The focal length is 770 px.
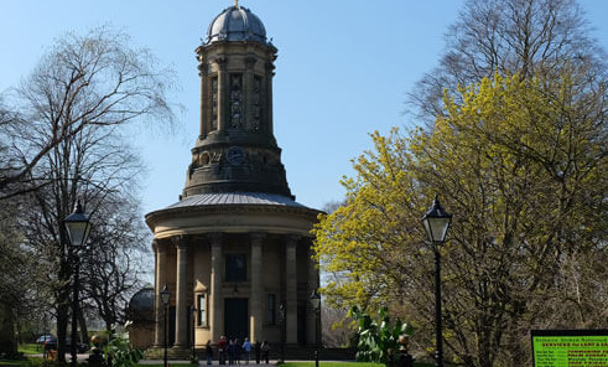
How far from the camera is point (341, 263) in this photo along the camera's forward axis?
26310 millimetres

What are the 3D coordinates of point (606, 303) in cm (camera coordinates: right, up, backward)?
(690, -276, -1817)

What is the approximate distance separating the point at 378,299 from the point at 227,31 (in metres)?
42.2

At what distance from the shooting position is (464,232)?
69.3ft

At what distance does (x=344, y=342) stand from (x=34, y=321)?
45772mm

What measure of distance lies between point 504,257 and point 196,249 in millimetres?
40363

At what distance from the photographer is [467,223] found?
69.7 ft

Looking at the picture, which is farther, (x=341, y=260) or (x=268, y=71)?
(x=268, y=71)

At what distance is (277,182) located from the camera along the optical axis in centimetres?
6087

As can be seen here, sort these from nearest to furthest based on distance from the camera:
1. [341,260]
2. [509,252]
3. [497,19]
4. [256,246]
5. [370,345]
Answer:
[370,345]
[509,252]
[341,260]
[497,19]
[256,246]

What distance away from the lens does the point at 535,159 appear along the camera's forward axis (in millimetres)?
22060

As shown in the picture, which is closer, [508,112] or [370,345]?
[370,345]

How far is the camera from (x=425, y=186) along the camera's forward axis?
2326 centimetres

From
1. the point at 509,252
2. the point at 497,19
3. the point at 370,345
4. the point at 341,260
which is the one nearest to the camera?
the point at 370,345

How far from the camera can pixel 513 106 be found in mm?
22993

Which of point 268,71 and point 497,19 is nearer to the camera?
point 497,19

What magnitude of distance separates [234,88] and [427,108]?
30.7 meters

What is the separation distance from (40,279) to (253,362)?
15.8m

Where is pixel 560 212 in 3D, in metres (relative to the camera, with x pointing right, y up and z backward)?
(6.61, -0.78, -20.59)

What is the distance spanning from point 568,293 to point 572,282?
0.28m

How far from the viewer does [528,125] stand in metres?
22.5

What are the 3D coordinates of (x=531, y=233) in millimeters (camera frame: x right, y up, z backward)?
(6067, -1364, -21148)

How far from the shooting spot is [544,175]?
2236 centimetres
